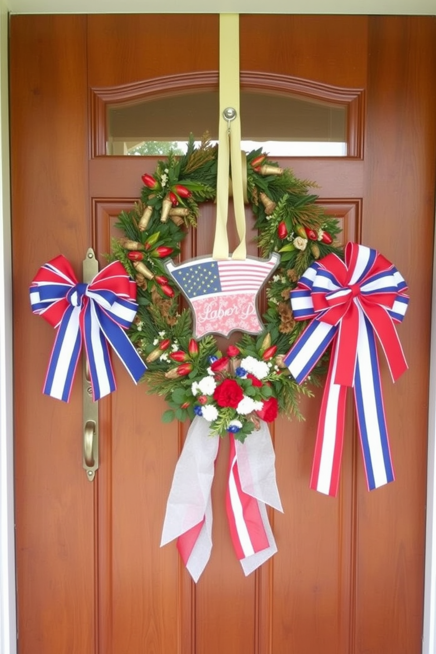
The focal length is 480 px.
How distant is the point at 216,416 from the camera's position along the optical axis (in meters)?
1.08

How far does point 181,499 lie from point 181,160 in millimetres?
811

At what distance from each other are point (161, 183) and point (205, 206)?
0.13 m

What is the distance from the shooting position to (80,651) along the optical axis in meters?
1.26

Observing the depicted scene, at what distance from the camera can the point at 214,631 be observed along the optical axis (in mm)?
1258

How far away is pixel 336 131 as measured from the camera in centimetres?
121

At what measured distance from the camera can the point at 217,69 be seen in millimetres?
1178

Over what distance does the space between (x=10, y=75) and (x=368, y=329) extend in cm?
107

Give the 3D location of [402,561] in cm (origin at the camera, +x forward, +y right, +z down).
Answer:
(125, 48, 61)

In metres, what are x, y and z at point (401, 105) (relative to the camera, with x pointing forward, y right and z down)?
(1.19, 0.46, -0.55)

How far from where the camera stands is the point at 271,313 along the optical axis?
1.16 meters

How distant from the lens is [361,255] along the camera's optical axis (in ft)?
3.58

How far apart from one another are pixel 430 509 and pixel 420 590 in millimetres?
232

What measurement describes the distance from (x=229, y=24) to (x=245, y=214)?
46 centimetres

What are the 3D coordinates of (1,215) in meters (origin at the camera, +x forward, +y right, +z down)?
(1.15, -0.52, -0.27)

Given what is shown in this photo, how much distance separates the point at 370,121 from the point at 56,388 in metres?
1.01

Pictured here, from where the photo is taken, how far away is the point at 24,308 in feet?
4.00

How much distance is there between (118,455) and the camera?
1.24 metres
